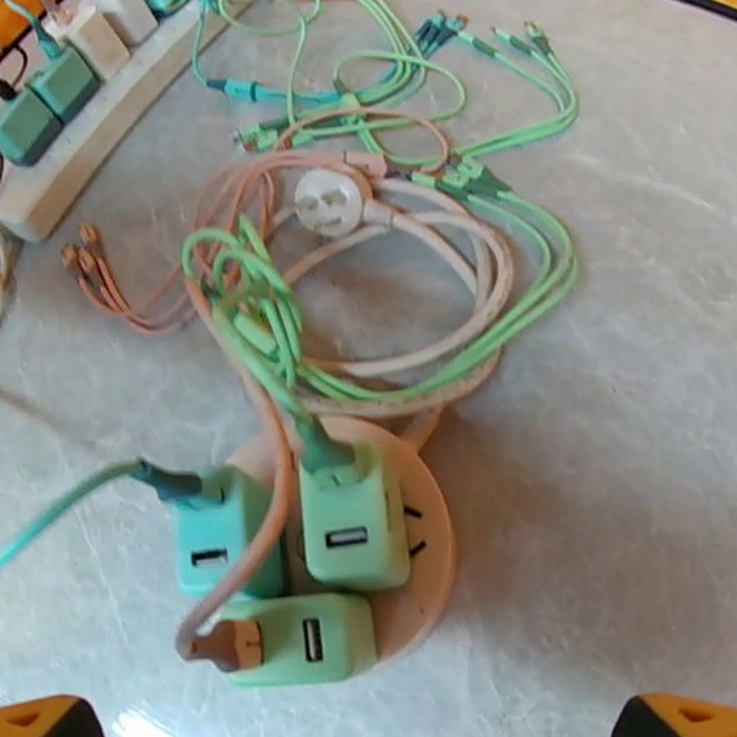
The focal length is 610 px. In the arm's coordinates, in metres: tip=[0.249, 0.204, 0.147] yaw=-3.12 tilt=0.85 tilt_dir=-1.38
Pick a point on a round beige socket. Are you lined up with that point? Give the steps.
Round beige socket: at (429, 540)
Going straight down, the gripper lands at: (433, 669)
Gap right in the image ≈ 0.002 m
Gap up in the image ≈ 0.047 m
Image right, in the arm's axes = (cos(yaw), sin(yaw)) = (cos(-3.12), sin(-3.12)) = (-1.000, -0.022)
Image up, in the arm's axes = (-sin(yaw), cos(yaw)) = (0.022, -1.000)
Move = gap right × image right + gap up × image up = 0.002 × (-1.000, -0.022) + 0.047 × (0.022, -1.000) = (-0.001, -0.047) m
Target = tip + move = (0.249, 0.204) + (-0.001, -0.047) = (0.248, 0.157) m
Length of the move = √((-0.001)² + (-0.047)²) = 0.047 m
Lined up (within 0.02 m)? 0.047 ≥ 0.02, so no
